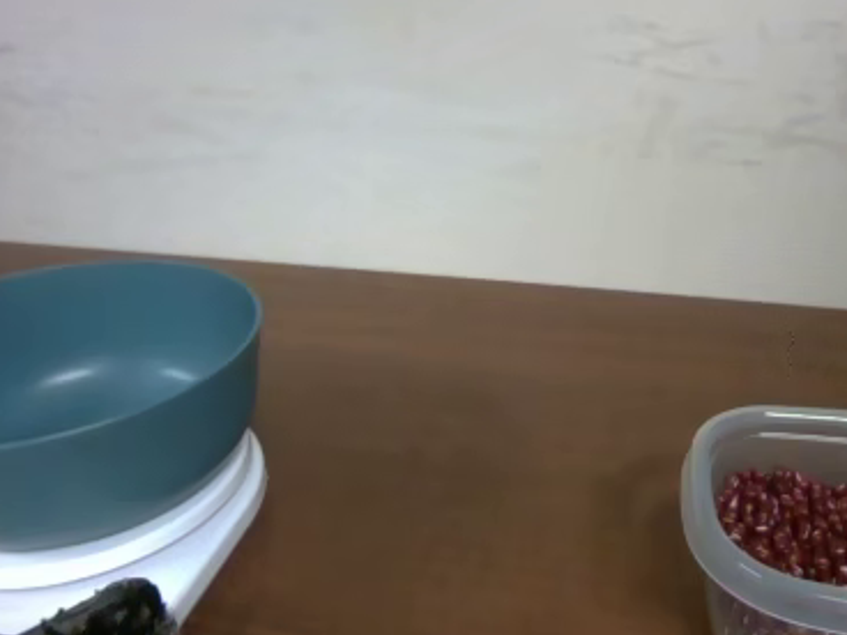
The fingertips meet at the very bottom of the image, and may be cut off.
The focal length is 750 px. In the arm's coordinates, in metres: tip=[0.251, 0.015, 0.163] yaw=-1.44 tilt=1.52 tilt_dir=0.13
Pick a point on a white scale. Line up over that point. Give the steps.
White scale: pixel (93, 560)
Going straight down, the gripper lands: below the image
Gap right in the image ≈ -0.174 m
Gap up in the image ≈ 0.154 m
Image right, in the arm's axes = (cos(yaw), sin(yaw)) = (cos(-1.44), sin(-1.44)) = (0.130, -0.991)
Image up, in the arm's axes = (-sin(yaw), cos(yaw)) = (0.991, 0.130)
Move = gap right · image right + gap up · image up = -0.174 · (0.130, -0.991) + 0.154 · (0.991, 0.130) = (0.130, 0.192) m
Target = tip + move = (0.251, 0.015) + (0.130, 0.192) = (0.381, 0.207) m
Distance to move = √(0.130² + 0.192²) = 0.232 m
Lined up before the move (within 0.02 m)? 0.232 ≥ 0.02, so no
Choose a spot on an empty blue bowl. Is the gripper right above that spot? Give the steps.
Empty blue bowl: pixel (35, 399)
Going straight down, the gripper lands: below the image
Gap right in the image ≈ -0.250 m
Gap up in the image ≈ 0.249 m
Image right, in the arm's axes = (cos(yaw), sin(yaw)) = (cos(-1.44), sin(-1.44)) = (0.130, -0.991)
Image up, in the arm's axes = (-sin(yaw), cos(yaw)) = (0.991, 0.130)
Move = gap right · image right + gap up · image up = -0.250 · (0.130, -0.991) + 0.249 · (0.991, 0.130) = (0.214, 0.280) m
Target = tip + move = (0.251, 0.015) + (0.214, 0.280) = (0.465, 0.295) m
Distance to move = √(0.214² + 0.280²) = 0.352 m
Lined up (within 0.02 m)? 0.352 ≥ 0.02, so no
